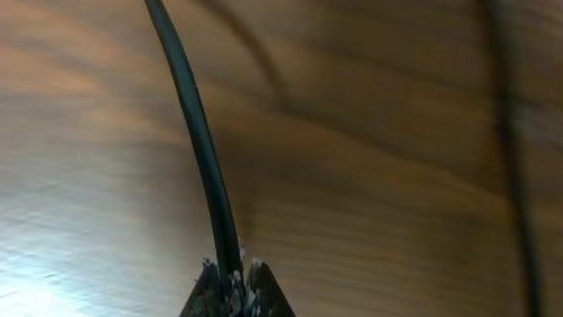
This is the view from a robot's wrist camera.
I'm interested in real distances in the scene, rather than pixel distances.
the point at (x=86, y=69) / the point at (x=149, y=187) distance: 5 centimeters
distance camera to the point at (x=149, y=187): 14 centimeters
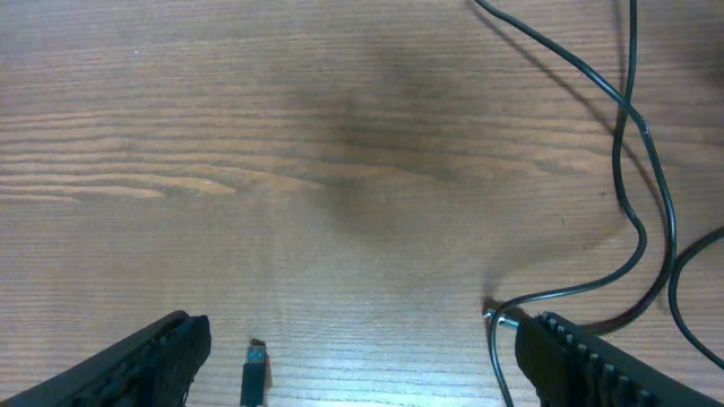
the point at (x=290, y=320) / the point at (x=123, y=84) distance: 26 centimeters
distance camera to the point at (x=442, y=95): 31 centimeters
